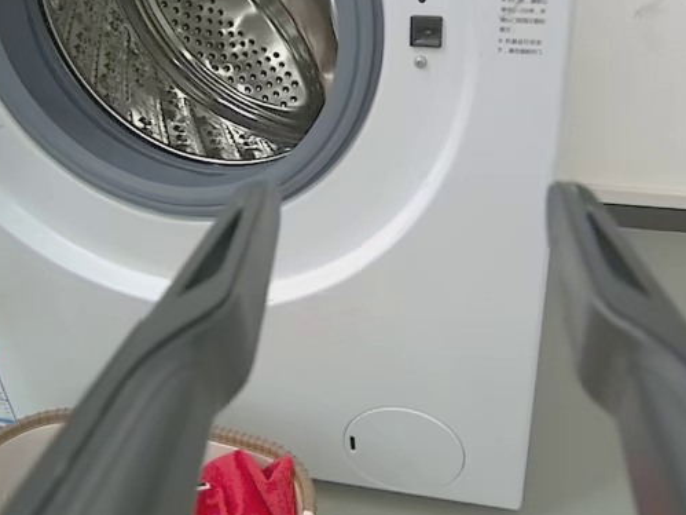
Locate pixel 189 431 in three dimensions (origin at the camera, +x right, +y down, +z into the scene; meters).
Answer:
(-0.017, 0.019, 0.082)

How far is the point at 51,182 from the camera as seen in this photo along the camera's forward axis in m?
0.612

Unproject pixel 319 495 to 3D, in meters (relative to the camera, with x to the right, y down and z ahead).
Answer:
(-0.023, 0.241, 0.739)

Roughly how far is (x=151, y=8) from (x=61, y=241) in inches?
14.49

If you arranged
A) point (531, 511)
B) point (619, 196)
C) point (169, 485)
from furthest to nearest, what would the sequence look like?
point (619, 196) > point (531, 511) > point (169, 485)

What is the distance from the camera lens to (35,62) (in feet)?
1.923

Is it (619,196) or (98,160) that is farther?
(619,196)

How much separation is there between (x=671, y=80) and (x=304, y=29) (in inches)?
22.14

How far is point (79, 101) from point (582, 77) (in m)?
0.729

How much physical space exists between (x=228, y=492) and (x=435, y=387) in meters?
0.187

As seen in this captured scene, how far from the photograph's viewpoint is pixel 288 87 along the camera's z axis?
0.898 m

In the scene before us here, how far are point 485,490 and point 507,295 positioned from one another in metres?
0.234

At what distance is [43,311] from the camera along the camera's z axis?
0.678 meters

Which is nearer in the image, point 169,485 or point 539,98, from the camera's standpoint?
point 169,485

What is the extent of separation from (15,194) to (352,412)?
1.184 feet

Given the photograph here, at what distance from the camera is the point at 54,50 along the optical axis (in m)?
0.616

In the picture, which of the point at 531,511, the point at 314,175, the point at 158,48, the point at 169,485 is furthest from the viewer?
the point at 158,48

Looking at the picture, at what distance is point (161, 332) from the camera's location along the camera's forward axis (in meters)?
0.086

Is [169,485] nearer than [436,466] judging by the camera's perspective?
Yes

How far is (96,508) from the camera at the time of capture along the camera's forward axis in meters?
0.069

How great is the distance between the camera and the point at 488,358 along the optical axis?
57.4 cm

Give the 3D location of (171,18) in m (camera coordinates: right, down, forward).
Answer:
(-0.222, -0.306, 0.858)

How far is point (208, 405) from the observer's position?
0.283 ft
